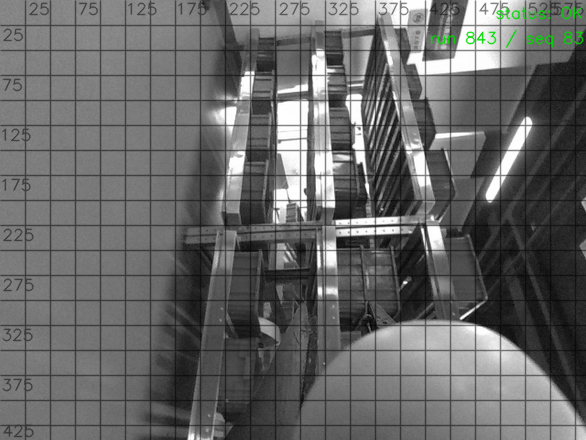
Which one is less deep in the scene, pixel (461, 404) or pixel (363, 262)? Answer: The nearer one is pixel (461, 404).
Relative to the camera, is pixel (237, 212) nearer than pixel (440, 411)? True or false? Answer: False.
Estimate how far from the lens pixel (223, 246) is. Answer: Estimated at 2.01 m.
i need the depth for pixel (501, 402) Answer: Maybe 0.06 m.
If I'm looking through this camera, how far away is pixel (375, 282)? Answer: Estimated at 1.78 m.
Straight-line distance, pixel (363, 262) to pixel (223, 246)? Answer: Around 0.75 m.
